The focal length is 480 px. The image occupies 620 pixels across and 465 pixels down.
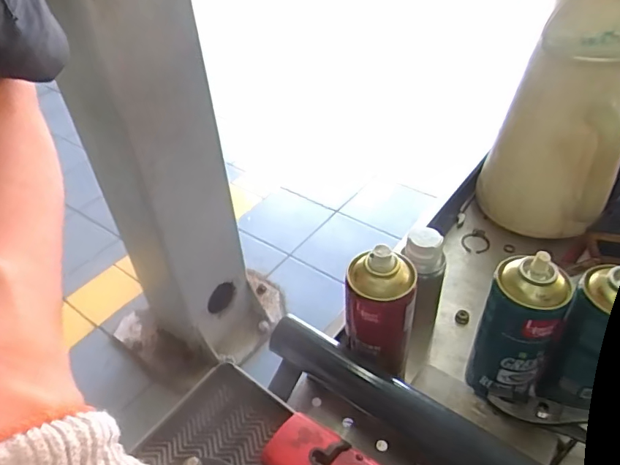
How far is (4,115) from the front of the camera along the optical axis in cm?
23.7

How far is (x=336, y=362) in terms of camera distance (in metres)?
0.46

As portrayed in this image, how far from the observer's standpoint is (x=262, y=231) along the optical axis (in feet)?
5.80

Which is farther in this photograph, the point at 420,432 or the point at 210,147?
the point at 210,147

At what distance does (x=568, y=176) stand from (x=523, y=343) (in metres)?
0.28

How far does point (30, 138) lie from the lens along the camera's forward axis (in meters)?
0.24

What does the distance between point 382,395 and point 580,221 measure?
1.183ft

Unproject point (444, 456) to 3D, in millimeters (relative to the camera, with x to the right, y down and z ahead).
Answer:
(114, 190, 405)

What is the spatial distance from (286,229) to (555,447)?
1.36 m

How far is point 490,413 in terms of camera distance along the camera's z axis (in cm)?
46.1

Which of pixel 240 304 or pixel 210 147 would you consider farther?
pixel 240 304

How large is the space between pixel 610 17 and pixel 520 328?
395mm

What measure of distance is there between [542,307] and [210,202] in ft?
3.03

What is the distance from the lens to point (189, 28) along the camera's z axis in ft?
2.92

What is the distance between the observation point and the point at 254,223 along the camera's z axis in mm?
1801

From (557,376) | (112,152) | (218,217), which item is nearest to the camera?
(557,376)

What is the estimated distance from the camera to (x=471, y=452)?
15.51 inches

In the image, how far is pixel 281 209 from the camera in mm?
1831

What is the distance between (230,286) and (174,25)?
73.3cm

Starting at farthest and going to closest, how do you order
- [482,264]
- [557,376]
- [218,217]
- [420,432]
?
1. [218,217]
2. [482,264]
3. [557,376]
4. [420,432]

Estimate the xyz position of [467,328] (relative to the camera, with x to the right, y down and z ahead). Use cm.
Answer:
(18.8, 11.5, 57.1)

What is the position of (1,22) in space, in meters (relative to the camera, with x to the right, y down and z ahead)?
(-0.136, -0.093, 0.211)

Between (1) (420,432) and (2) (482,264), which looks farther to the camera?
(2) (482,264)
